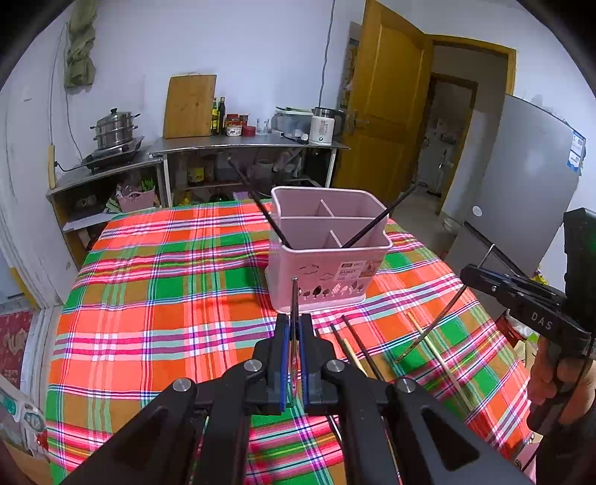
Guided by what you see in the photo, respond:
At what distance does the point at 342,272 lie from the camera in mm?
285

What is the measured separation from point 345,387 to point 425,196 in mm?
3903

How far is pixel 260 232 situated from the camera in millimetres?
440

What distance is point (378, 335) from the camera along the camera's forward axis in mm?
295

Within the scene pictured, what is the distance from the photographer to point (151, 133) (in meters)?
1.13

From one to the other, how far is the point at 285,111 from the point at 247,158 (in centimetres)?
42.8

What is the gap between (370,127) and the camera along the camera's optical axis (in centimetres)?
139.5

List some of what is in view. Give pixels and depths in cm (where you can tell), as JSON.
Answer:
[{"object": "pink basket", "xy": [328, 276], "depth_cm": 28.5}, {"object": "table", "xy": [157, 299], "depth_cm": 28.3}, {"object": "thin metal chopstick", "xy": [294, 299]}]

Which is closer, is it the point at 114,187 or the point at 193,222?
the point at 193,222

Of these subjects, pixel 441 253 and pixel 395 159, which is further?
pixel 441 253

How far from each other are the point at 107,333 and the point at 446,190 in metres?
3.40

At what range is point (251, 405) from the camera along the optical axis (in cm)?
6.7

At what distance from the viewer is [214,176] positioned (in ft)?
4.65

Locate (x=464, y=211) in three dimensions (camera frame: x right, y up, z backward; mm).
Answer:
(2157, 629, -2292)

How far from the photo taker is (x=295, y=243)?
28.4cm

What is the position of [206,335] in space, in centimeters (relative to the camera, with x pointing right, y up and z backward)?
(-11.1, -9.2, -25.9)

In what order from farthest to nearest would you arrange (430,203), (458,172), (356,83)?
(430,203)
(458,172)
(356,83)

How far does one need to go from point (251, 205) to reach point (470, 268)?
0.49 m
